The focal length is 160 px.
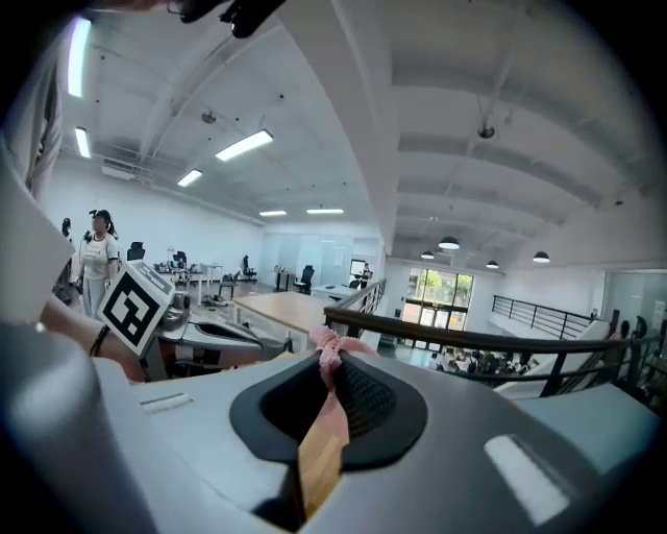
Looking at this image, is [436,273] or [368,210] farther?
[436,273]

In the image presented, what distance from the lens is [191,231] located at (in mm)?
4428

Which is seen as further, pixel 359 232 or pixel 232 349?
pixel 359 232

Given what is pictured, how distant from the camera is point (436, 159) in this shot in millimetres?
2608

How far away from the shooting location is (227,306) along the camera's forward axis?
3.39m

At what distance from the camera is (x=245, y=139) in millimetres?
1730

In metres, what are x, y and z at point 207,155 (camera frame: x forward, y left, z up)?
(3.076, 3.413, 3.180)

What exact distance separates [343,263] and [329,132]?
4164 mm

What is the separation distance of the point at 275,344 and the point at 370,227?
17.599 ft

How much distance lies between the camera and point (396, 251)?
7.05 m

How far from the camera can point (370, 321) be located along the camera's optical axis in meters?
0.79

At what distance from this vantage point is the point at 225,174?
4169mm

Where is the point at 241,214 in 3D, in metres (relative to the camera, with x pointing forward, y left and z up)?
(5.757, 3.733, 2.353)

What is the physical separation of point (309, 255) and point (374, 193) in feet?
14.97

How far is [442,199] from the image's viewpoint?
3897mm

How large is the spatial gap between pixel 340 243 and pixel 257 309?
484.3cm

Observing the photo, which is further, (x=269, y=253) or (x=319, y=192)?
(x=269, y=253)
